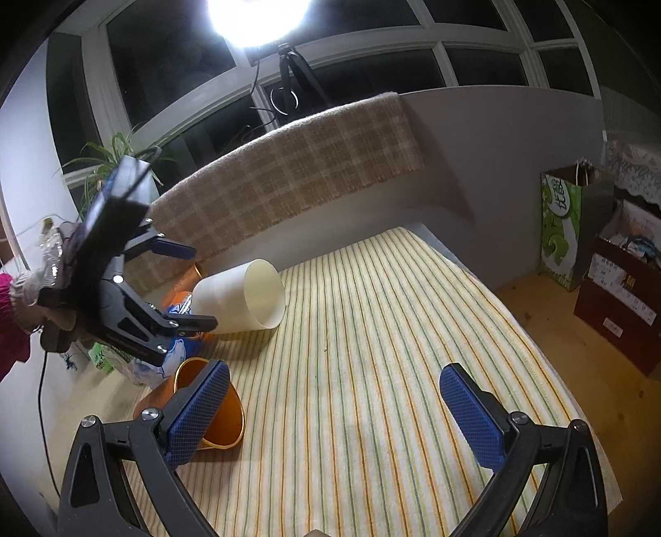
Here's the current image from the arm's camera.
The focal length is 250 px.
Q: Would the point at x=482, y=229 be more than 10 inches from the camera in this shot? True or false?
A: true
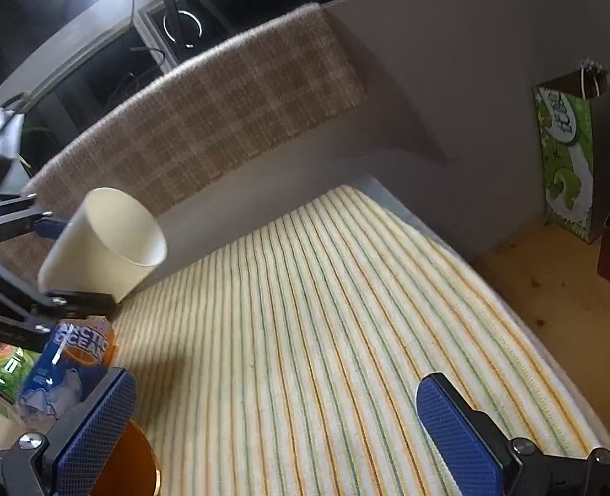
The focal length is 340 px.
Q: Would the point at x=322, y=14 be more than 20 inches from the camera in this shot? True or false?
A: false
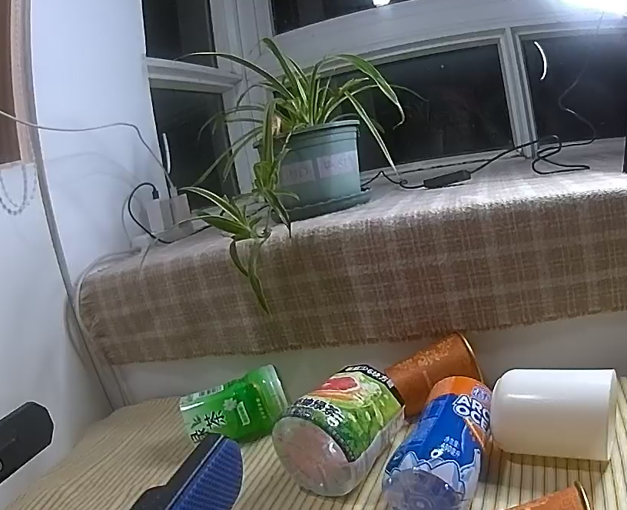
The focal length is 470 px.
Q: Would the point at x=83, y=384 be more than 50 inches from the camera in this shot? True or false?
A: false
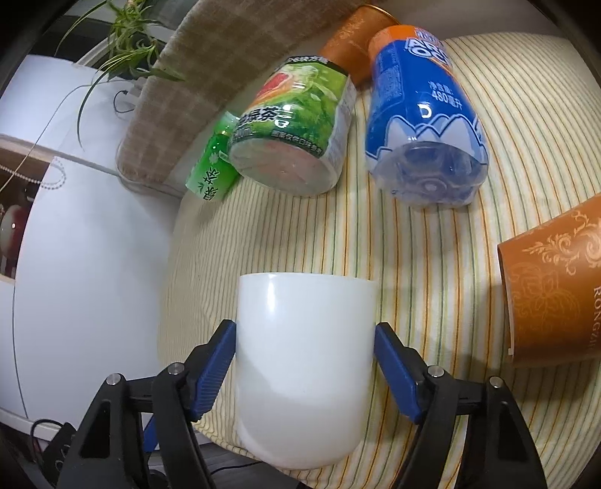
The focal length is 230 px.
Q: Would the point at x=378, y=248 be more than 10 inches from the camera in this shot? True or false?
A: false
